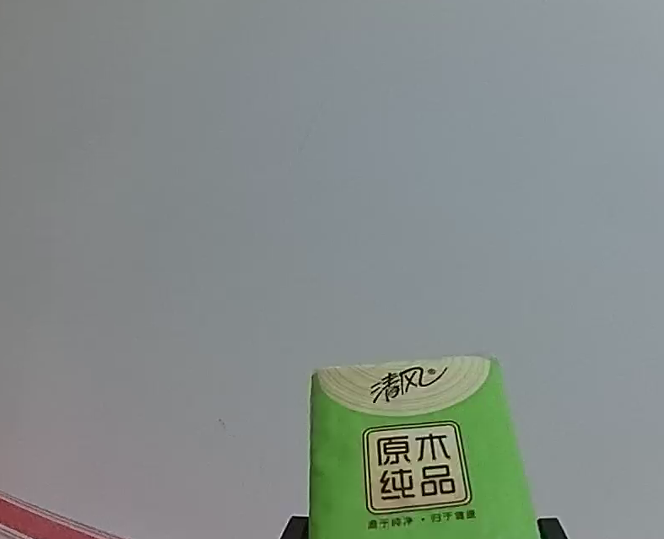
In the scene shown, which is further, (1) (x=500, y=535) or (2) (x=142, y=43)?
(2) (x=142, y=43)

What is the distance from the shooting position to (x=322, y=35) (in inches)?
16.16

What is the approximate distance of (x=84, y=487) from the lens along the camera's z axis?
0.461m

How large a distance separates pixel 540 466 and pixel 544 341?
0.117m

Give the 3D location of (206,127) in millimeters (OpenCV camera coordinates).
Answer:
(-105, -119, 416)

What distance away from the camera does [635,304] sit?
0.431 metres

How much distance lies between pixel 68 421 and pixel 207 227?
247mm

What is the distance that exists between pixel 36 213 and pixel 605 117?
0.526 metres

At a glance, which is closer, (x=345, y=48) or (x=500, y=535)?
(x=500, y=535)

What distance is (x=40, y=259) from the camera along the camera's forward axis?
45.8 centimetres

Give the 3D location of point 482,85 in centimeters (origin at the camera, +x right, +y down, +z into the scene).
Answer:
(12.2, -16.5, 42.5)

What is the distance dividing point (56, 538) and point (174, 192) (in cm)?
35.1

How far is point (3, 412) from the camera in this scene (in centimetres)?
48.0

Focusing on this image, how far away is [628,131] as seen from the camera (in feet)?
1.361

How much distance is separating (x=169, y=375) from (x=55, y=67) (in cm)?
31.5

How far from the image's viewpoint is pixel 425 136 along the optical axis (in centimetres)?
41.9

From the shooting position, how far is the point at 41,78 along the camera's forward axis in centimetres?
42.3

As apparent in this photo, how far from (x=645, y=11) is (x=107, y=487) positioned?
0.679 meters

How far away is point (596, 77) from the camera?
16.03 inches

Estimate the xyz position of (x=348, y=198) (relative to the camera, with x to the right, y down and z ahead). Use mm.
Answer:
(12, -56, 410)

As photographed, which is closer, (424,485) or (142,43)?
(424,485)
